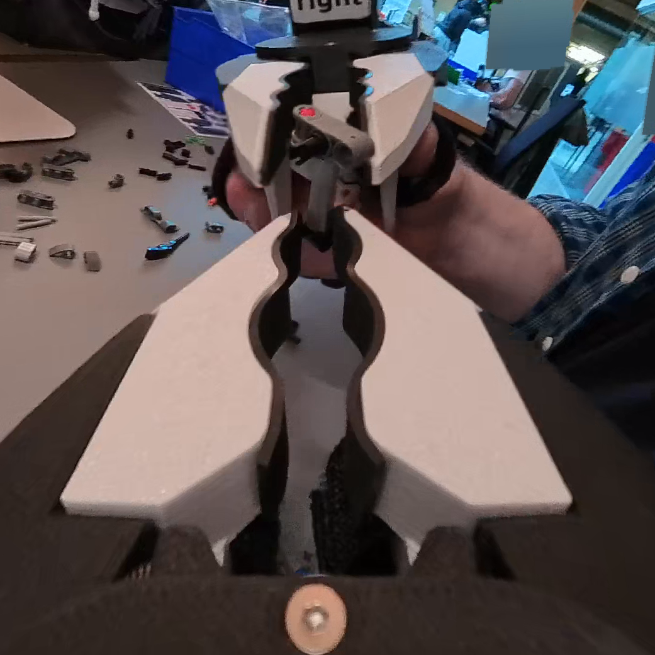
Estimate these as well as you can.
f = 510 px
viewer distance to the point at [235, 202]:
240 mm.
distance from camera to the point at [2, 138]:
398 mm.
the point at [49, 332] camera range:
277 mm.
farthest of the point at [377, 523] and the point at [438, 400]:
The point at [377, 523].
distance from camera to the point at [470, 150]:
1939 mm.
